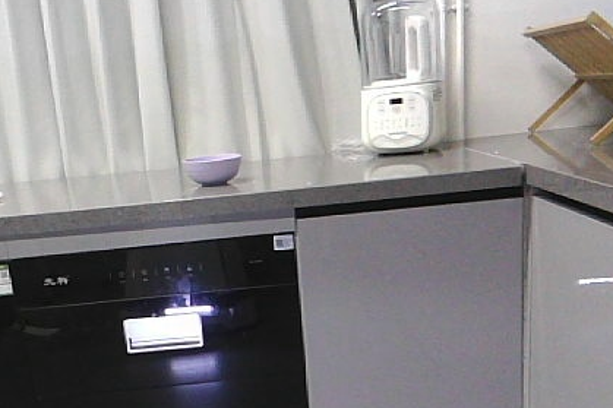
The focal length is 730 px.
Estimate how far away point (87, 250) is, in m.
1.425
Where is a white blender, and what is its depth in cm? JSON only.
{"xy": [401, 79], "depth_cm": 171.5}
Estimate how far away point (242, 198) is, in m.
1.404
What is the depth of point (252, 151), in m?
1.955
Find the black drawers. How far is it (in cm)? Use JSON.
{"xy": [167, 379], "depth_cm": 151.0}
